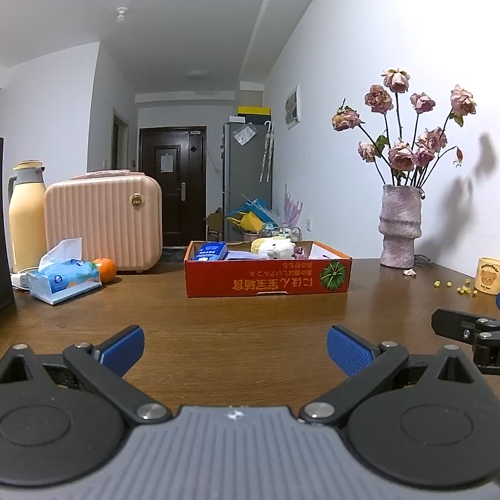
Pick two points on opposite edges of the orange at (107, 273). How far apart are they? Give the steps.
Actual size ≈ 5.8 cm
Opposite edges: (101, 257), (111, 282)
Apparent size = √((111 − 101)² + (282 − 257)²) = 27 px
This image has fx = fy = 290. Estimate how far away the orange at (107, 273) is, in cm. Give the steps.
Distance = focal length × actual size / apparent size = 290 × 5.8 / 27 = 62.3 cm
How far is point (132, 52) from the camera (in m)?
2.651
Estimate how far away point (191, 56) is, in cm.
294.9
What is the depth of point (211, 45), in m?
2.693
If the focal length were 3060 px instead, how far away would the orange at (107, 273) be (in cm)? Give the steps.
Distance = focal length × actual size / apparent size = 3060 × 5.8 / 27 = 657.3 cm
